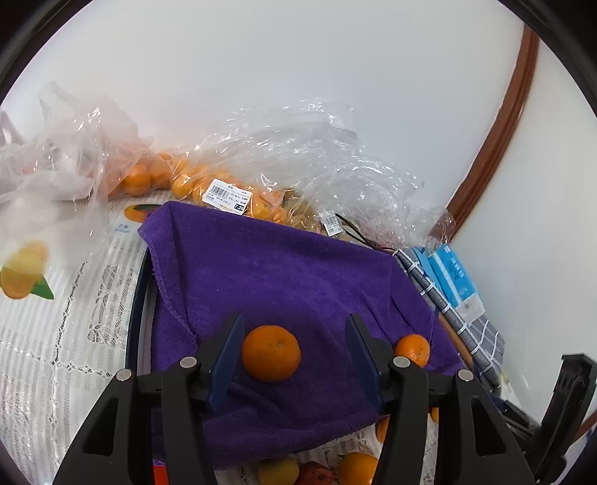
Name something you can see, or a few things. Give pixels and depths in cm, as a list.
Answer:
- purple towel (283,269): 25.1 cm

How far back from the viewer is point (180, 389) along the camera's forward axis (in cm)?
5.9

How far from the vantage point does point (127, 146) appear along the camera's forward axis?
17.5 centimetres

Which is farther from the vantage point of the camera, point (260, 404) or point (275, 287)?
point (275, 287)

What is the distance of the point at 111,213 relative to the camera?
18.6 cm

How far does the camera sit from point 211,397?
0.062 metres

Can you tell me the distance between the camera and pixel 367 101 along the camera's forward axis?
334 mm

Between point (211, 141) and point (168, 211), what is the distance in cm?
16.8

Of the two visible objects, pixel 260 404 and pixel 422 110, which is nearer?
pixel 260 404

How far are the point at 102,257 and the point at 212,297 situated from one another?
11.1 centimetres

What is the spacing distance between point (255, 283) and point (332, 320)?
84 millimetres

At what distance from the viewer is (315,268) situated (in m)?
0.277

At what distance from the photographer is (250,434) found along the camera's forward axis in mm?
89

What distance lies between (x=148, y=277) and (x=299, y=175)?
278 millimetres

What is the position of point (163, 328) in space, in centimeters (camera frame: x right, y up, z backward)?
(-8.7, -4.6, -12.8)

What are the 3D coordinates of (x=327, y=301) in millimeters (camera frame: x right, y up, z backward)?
(35, -45, -241)

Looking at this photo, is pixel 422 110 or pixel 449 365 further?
pixel 422 110

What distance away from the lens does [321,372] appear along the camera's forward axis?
0.554 ft
